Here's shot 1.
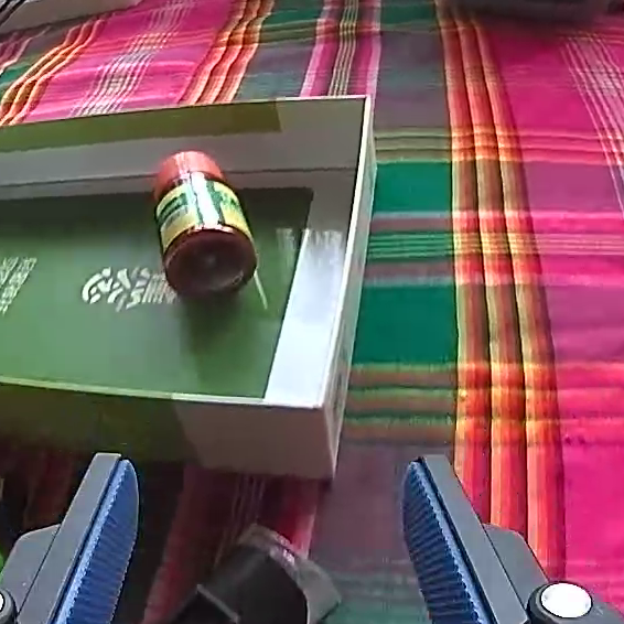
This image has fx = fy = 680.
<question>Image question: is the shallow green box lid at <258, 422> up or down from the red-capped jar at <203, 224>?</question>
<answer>down</answer>
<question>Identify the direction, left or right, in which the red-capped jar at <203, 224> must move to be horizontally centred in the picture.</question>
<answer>right</answer>
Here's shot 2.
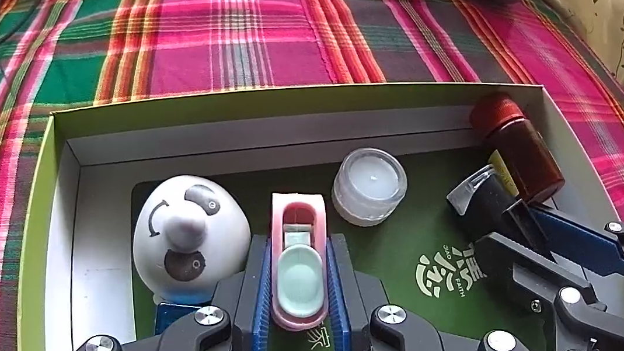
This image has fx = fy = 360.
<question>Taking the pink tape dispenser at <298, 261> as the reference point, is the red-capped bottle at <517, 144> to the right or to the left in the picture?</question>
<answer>right</answer>
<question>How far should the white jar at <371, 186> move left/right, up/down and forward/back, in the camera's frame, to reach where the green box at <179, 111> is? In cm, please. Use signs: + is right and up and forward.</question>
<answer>-7.1, 2.8, -0.3</answer>
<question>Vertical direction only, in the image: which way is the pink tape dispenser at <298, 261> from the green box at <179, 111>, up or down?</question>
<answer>down</answer>
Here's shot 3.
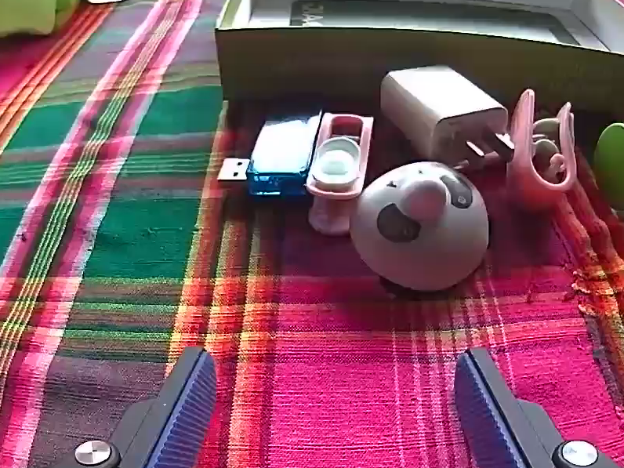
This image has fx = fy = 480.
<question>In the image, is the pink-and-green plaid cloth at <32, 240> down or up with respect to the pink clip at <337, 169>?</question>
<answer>down</answer>
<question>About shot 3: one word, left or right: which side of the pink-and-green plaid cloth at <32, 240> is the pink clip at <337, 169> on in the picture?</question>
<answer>right</answer>
